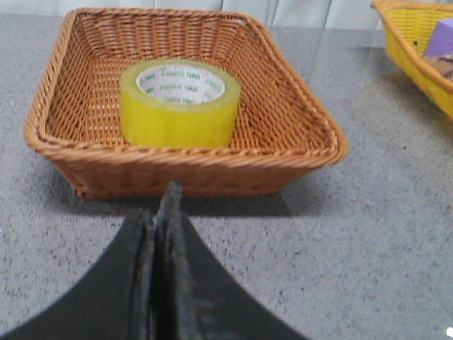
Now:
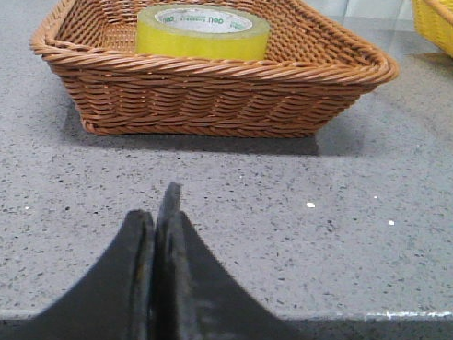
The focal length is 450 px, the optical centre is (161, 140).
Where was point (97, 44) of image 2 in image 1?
[84, 92]
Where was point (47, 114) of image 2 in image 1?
[41, 177]
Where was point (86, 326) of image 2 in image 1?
on the gripper
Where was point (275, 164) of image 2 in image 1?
[240, 228]
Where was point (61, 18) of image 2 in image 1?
[51, 92]
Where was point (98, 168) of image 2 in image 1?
[86, 240]
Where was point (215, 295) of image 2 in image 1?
on the gripper
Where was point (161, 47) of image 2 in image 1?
[142, 116]
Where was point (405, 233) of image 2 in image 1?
[342, 303]
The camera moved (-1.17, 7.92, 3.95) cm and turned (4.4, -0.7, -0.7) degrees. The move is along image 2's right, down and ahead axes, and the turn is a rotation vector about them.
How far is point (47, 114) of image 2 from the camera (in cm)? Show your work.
In image 1: (41, 177)
Lens distortion: small
Without the rotation = (41, 177) rotated by (-4.4, 0.7, 0.7) degrees = (45, 210)
Disparity in y = 210 - 114 = 96 px
Pixels from centre = 210 - 140 = 70 px
Depth = (focal length * move down - pixels from centre * move ahead) / disparity = (450 * 7.92 - 70 * 3.95) / 96 = (3564 - 276.5) / 96 = 3287.5 / 96 = 34.2 cm
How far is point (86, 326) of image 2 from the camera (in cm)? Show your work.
In image 1: it moves with the camera, so can't triangulate
Depth ≈ 6.6 cm
